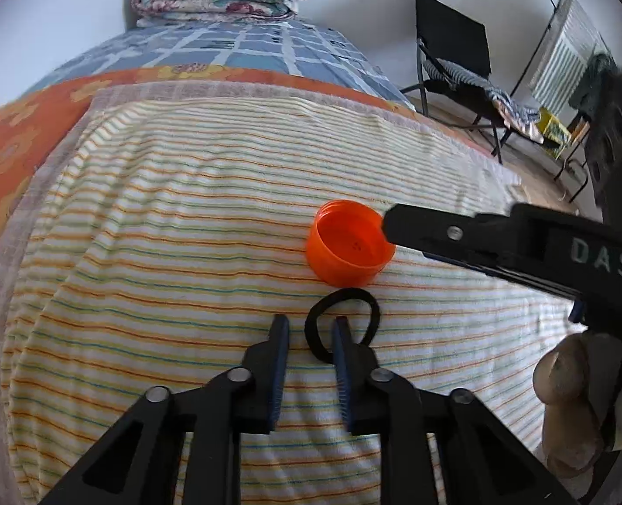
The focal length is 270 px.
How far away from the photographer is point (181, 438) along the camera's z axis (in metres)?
0.061

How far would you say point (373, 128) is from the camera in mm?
269

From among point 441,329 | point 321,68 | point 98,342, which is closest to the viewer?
point 98,342

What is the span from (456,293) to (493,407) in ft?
0.288

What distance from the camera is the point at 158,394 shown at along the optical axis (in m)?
0.062

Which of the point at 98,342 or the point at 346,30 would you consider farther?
the point at 346,30

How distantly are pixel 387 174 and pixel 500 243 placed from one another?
166 millimetres

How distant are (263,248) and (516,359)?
8.08 inches

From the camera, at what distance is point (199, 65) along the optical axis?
31.6cm

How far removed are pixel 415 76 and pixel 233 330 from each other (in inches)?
74.10

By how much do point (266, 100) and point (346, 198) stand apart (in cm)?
14.7

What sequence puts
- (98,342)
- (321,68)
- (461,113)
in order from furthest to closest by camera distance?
1. (461,113)
2. (321,68)
3. (98,342)

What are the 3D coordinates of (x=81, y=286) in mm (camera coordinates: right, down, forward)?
(-120, 17, 102)

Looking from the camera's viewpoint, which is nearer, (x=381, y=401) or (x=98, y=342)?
(x=381, y=401)

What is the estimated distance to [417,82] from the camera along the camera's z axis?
1421mm

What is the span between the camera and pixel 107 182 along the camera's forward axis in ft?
0.457

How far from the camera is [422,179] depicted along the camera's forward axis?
0.239m

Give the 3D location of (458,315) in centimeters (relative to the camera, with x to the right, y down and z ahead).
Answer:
(10.0, 4.2, 15.9)

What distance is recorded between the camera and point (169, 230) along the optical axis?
136mm

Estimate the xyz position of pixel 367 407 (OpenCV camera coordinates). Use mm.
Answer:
(16, 44, 67)

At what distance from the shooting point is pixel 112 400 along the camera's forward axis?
8.1 centimetres

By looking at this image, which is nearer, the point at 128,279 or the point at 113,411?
the point at 113,411

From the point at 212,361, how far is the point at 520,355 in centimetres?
22.0
